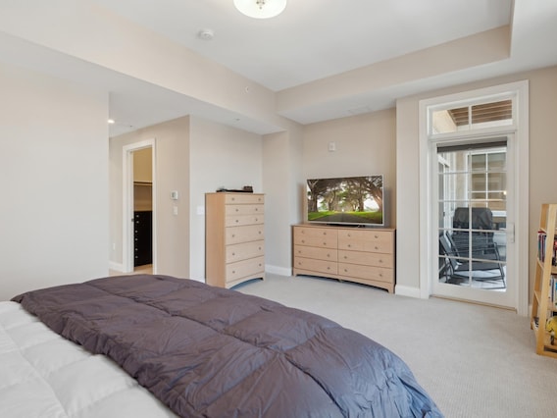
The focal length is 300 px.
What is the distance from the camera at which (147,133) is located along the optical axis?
4.63 metres

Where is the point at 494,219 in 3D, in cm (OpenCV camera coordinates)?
(242, 12, 340)

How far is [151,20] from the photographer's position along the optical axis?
2.70 m

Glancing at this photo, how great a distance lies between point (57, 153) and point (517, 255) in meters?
4.65

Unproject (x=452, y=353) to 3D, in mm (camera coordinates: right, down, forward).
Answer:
(1363, 1133, 2380)

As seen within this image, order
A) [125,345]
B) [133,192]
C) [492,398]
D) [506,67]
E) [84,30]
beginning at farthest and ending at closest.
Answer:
[133,192] → [506,67] → [84,30] → [492,398] → [125,345]

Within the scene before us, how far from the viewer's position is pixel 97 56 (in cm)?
249

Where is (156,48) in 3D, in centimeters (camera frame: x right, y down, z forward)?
(-117, -153, 291)

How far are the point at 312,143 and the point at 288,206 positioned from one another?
3.76 ft

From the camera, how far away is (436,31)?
295 centimetres

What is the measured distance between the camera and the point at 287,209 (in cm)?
487

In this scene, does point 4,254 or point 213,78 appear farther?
point 213,78

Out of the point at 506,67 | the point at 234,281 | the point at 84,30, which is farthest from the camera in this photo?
the point at 234,281

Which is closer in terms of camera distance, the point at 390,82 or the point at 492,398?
the point at 492,398

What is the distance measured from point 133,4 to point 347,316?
11.3 ft

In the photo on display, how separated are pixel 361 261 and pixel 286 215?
138cm

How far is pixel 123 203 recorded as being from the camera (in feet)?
16.5

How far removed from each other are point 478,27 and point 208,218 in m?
3.65

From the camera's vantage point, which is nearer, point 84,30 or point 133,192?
point 84,30

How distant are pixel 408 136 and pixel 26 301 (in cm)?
391

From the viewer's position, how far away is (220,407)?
32.8 inches

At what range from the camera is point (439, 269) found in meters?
3.77

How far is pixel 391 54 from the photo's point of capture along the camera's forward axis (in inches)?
133
